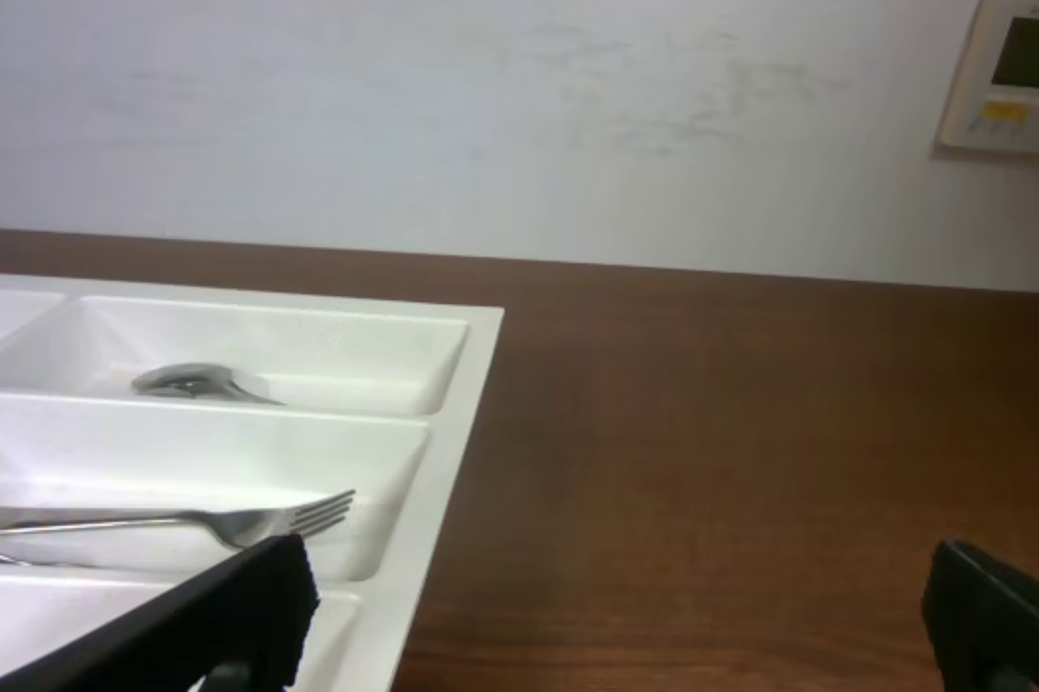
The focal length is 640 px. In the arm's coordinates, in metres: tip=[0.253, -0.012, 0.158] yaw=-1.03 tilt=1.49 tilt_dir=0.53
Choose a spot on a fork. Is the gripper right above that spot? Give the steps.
Fork: at (242, 526)
Spot straight below the gripper: below the image
Error right in the image: about -0.164 m
Error up in the image: about 0.156 m
Image right, in the arm's axes = (cos(yaw), sin(yaw)) = (cos(-1.03), sin(-1.03)) = (0.515, -0.857)
Image up, in the arm's axes = (-sin(yaw), cos(yaw)) = (0.857, 0.515)
Move = error right * image right + error up * image up = -0.164 * (0.515, -0.857) + 0.156 * (0.857, 0.515) = (0.049, 0.221) m
Goal = tip + move = (0.253, -0.012) + (0.049, 0.221) = (0.302, 0.209) m
Length of the move = sqrt(0.049^2 + 0.221^2) = 0.226 m
Lined up (within 0.02 m)? 0.226 >= 0.02, so no
